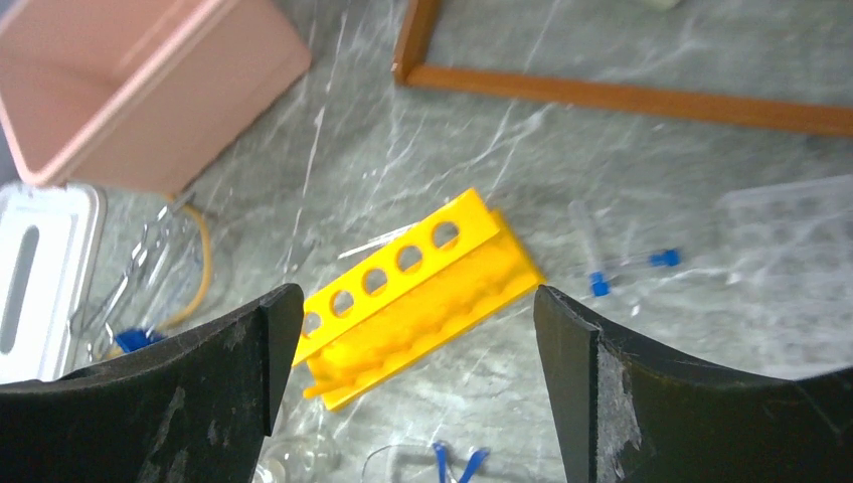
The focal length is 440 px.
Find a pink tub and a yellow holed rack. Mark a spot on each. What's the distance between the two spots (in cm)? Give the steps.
Pink tub: at (140, 79), depth ≈ 36.4 cm
Yellow holed rack: at (472, 272), depth ≈ 38.0 cm
Offset across the image ≈ 32.5 cm
Depth offset = 38.0 - 36.4 = 1.6 cm
Distance = sqrt(offset across the image^2 + depth offset^2) = sqrt(32.5^2 + 1.6^2) = 32.5 cm
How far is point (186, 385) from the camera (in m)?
0.080
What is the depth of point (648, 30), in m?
0.376
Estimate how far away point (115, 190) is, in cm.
57.0
